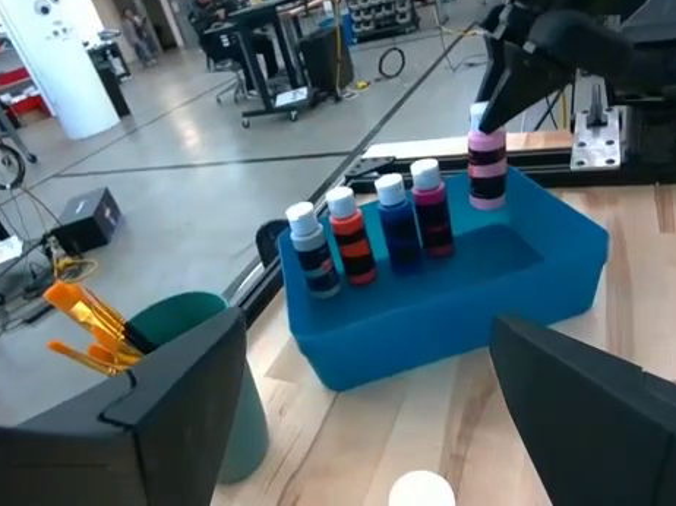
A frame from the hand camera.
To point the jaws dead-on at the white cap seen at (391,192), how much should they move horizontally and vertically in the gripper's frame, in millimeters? Right by 50 mm, down by 49 mm.
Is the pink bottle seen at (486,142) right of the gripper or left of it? Right.
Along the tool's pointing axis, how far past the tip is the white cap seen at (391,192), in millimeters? 345 mm.
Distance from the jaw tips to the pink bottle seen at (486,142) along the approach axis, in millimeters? 329 mm.
